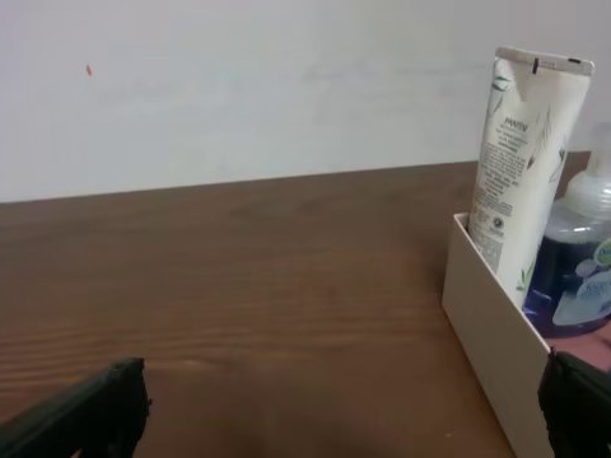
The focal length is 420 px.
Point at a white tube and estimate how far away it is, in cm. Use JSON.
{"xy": [540, 84], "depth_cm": 23.4}
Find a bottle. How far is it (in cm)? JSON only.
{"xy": [593, 241], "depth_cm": 27.8}
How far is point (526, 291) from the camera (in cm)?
29.7
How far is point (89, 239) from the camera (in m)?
0.483
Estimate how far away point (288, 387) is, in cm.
29.8
